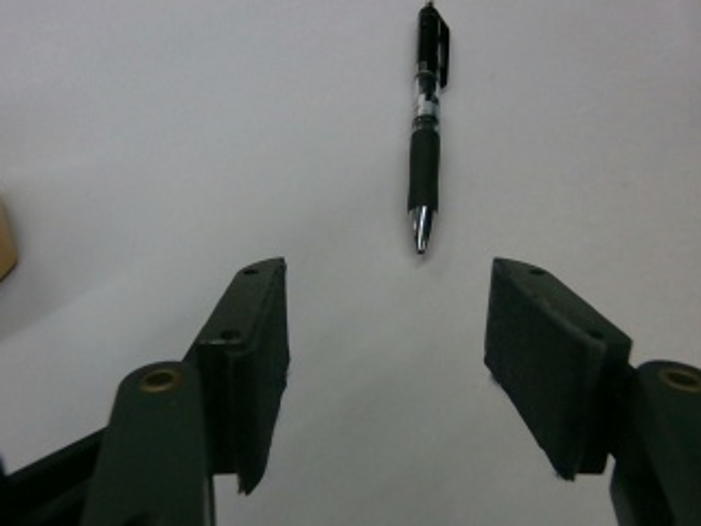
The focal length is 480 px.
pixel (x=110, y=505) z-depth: 4.8 cm
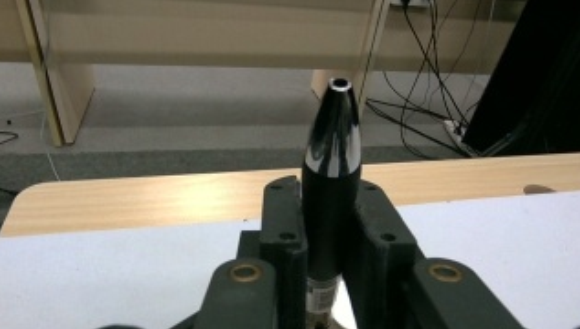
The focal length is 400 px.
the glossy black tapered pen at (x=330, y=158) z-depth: 8.4 cm
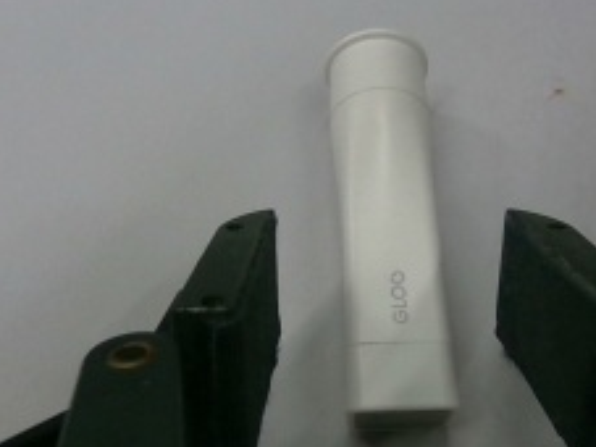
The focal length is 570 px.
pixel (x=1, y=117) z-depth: 17.3 cm
